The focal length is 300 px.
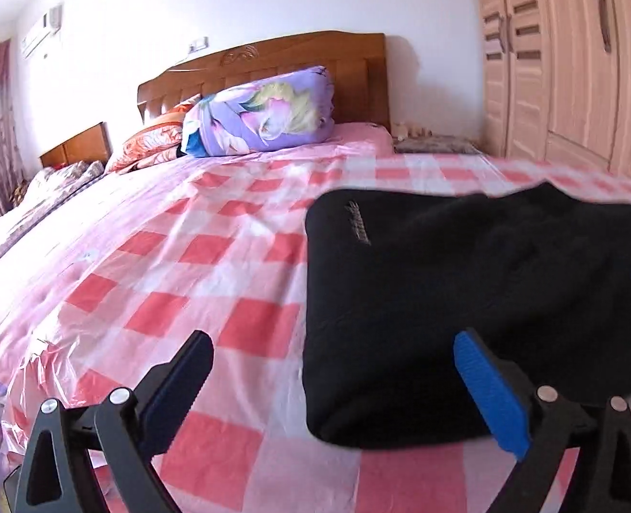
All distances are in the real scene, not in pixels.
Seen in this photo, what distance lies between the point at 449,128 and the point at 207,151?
4.721 feet

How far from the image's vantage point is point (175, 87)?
1.70 meters

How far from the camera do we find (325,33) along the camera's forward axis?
1404 mm

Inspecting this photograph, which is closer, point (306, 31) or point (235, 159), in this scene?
point (235, 159)

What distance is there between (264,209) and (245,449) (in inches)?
12.45

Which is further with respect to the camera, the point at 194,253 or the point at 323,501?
the point at 194,253

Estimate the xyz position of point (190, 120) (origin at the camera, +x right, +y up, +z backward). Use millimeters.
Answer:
(-598, 634, -1213)

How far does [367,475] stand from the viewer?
0.12 metres

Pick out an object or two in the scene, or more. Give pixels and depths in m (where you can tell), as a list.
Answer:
- purple pillow (260, 115): 1.123 m
- black pants (481, 299)
- checked bed (222, 280): 0.275 m
- brown wood headboard (289, 59): 1.485 m

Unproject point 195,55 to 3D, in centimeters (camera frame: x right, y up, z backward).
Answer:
(-88.7, 142.1, -163.9)

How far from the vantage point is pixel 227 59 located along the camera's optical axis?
1.56 metres

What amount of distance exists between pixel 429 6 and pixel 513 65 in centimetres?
68.2

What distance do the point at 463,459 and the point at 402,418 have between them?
4.7cm

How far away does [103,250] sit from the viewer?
0.61 meters

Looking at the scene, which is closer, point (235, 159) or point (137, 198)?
point (137, 198)

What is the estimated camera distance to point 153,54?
1658 millimetres

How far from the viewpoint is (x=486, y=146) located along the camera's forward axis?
1.54m

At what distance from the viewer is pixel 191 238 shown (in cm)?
35.9
